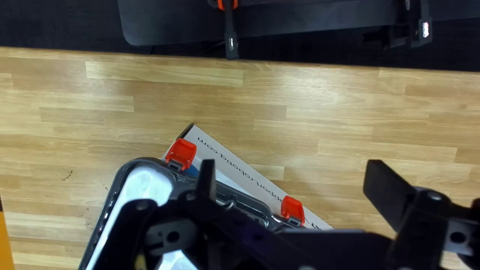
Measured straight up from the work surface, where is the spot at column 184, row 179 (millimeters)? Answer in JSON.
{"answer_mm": 150}

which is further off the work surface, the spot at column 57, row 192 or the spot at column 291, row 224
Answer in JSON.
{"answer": "spot at column 291, row 224"}

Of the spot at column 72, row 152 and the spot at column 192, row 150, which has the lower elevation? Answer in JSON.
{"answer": "spot at column 72, row 152"}

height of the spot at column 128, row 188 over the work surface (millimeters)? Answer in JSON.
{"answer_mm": 149}

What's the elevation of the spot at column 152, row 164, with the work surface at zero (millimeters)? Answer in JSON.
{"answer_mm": 145}

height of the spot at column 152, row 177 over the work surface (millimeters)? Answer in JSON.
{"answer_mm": 149}

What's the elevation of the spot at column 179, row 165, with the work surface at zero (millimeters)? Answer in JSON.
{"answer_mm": 149}

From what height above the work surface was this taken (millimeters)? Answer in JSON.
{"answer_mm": 461}

